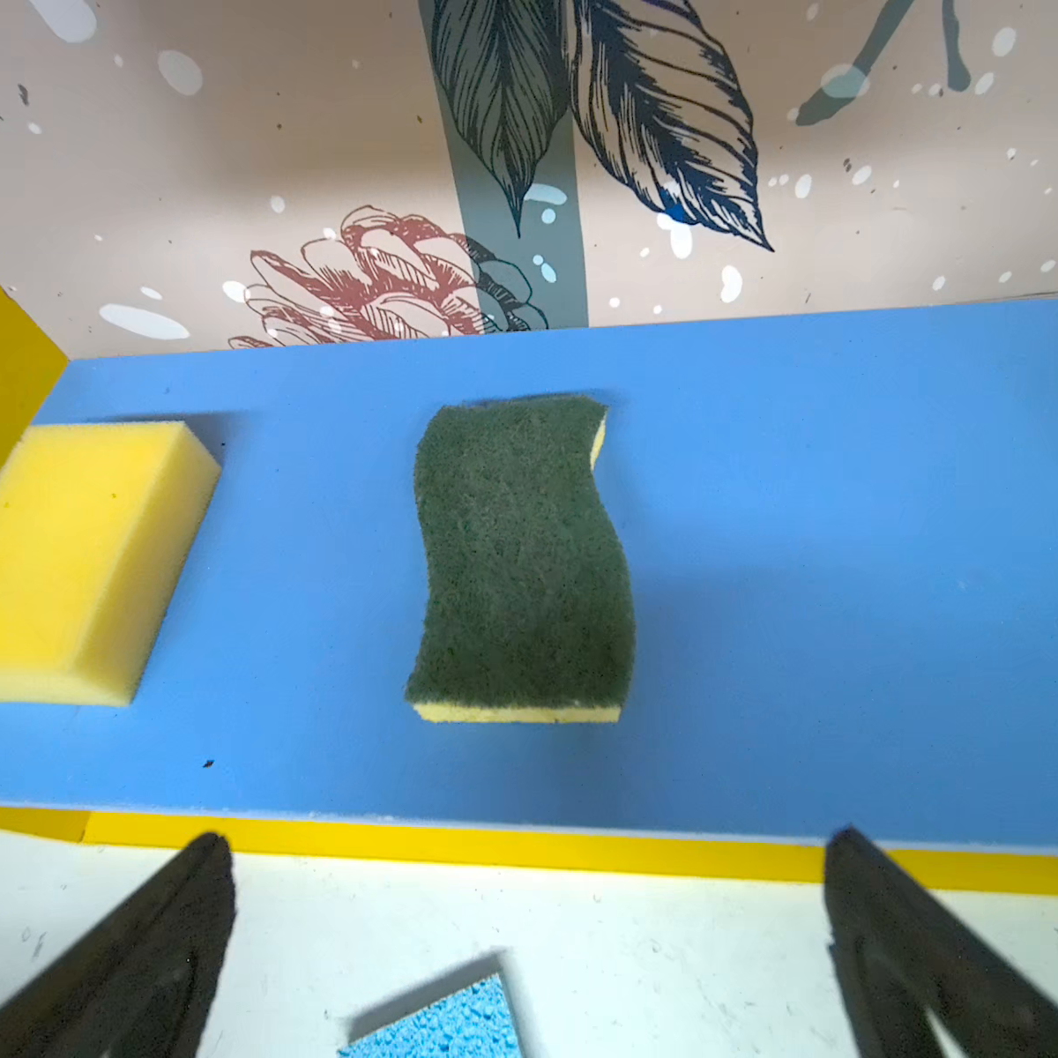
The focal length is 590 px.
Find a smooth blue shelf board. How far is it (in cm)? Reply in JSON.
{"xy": [976, 629], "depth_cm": 18.8}
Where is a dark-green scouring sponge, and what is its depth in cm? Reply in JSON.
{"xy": [524, 655], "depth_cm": 18.2}
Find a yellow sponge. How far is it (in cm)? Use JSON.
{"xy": [35, 622], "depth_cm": 19.7}
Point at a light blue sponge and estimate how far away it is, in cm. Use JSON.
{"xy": [458, 1019], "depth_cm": 25.5}
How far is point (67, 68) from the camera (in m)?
0.358
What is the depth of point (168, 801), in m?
0.192
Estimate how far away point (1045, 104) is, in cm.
37.7
